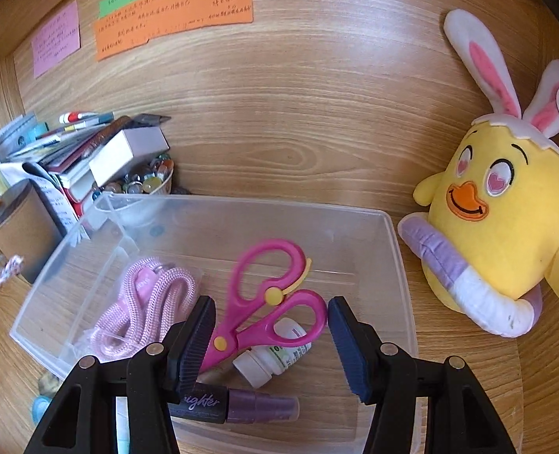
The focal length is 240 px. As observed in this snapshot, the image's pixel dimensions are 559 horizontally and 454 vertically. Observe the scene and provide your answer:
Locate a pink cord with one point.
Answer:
(145, 300)

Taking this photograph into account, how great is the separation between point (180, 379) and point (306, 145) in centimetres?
24.1

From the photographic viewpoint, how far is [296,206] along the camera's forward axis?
0.174m

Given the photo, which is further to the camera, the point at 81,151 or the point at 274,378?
the point at 81,151

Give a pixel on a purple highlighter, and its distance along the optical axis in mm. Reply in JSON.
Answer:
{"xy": [235, 408], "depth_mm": 107}

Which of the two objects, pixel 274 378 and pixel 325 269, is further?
pixel 325 269

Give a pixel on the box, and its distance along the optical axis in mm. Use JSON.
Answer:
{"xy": [404, 296], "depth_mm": 118}

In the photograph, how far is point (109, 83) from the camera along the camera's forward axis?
0.702 feet

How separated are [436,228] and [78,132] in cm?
36.0

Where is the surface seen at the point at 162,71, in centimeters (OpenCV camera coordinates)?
(-12.8, -17.7, 20.8)

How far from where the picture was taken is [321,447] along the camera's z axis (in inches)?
4.31

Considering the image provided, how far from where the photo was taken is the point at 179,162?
285 millimetres

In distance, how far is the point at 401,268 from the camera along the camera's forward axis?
0.132 meters

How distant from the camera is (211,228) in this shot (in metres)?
0.199

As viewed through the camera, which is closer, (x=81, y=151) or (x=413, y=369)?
(x=413, y=369)

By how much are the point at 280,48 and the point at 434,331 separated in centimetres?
29.4

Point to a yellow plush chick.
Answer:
(503, 218)

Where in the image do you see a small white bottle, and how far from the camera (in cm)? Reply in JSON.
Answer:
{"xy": [271, 359], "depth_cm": 13.4}

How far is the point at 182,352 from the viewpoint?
7.0 centimetres

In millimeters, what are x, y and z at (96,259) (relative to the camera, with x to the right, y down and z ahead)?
(-175, 28, 183)

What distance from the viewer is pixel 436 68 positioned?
16.1 cm

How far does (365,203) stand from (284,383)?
220 millimetres
